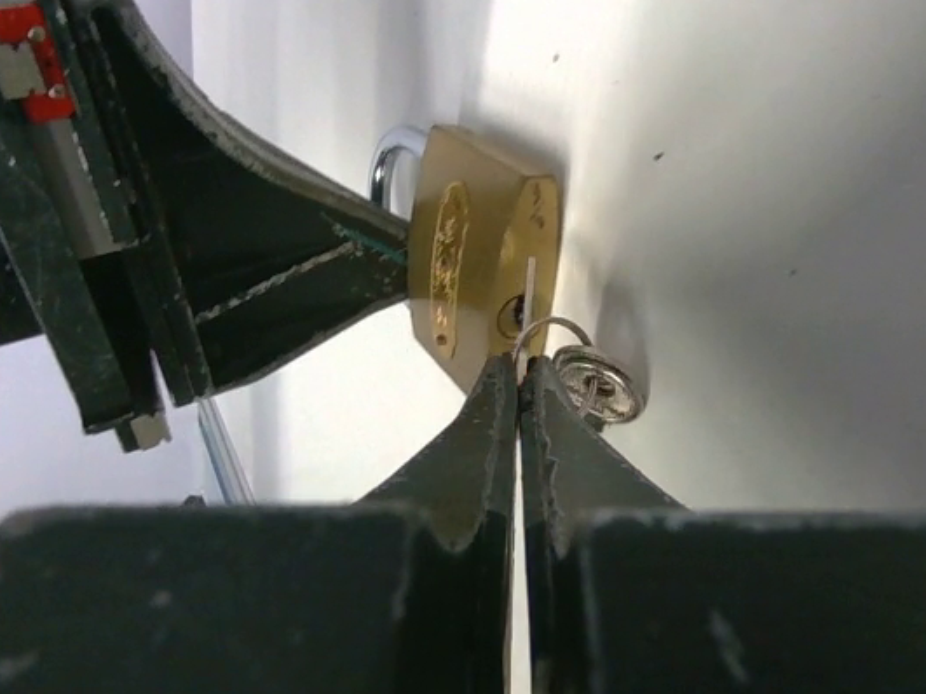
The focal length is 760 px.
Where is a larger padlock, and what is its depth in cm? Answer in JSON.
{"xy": [487, 196], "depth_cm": 17.7}
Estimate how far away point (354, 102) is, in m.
0.29
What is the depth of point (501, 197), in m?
0.17
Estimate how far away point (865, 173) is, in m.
0.11
